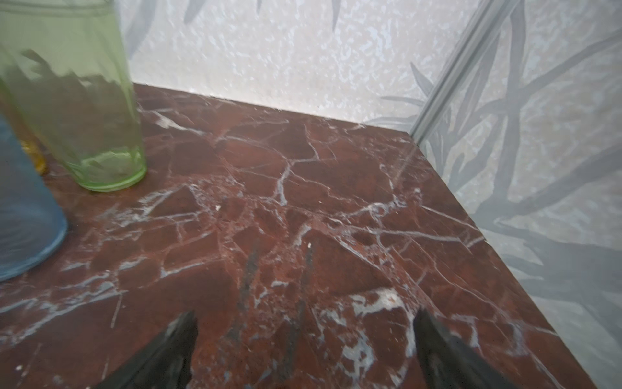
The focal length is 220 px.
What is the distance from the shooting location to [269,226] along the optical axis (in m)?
0.23

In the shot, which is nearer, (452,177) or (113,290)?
(113,290)

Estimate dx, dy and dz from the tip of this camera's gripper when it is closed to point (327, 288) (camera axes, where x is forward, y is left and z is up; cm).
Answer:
(10.3, -2.4, -2.7)

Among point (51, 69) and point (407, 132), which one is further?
point (407, 132)

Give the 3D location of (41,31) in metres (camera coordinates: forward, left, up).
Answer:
(0.125, 0.148, 0.088)

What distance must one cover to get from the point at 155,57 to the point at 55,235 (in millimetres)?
329

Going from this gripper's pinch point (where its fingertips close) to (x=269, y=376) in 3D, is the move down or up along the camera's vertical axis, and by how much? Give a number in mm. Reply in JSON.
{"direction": "down", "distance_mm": 63}

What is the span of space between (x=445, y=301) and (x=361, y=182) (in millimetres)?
162

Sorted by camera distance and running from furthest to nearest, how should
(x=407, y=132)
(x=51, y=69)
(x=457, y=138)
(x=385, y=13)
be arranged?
1. (x=407, y=132)
2. (x=457, y=138)
3. (x=385, y=13)
4. (x=51, y=69)

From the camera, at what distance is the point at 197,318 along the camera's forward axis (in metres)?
0.16

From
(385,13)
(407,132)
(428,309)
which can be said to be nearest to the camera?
(428,309)

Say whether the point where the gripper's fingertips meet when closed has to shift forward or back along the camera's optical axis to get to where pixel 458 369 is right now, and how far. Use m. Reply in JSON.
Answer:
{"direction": "back", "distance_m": 0.027}

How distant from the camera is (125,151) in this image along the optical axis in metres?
0.20

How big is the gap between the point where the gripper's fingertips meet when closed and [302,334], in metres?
0.09

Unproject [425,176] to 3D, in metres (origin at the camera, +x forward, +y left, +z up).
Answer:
(0.364, -0.205, 0.030)

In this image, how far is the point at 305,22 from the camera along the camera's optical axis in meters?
0.36

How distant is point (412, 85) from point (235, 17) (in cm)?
34.4

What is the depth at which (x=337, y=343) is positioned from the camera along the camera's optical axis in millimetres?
169

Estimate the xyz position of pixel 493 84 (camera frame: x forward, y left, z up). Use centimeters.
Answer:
(35.7, -31.1, 17.0)

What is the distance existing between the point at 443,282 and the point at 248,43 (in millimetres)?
429

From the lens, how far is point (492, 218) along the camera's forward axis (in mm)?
338

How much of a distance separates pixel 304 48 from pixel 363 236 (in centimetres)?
32.4

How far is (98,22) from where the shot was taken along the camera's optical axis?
0.14m

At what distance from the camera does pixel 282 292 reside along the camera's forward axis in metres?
0.19

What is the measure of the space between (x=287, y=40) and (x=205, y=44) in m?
0.14

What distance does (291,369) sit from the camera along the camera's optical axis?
0.15m

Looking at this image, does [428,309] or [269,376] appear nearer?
[269,376]
